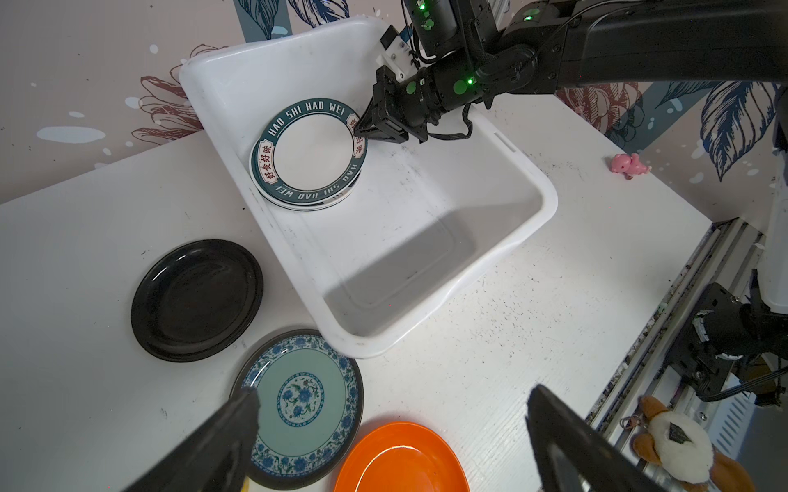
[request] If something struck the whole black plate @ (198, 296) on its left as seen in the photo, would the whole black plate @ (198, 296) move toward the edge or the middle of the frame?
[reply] the middle
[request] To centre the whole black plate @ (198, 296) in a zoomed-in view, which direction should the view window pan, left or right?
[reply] left
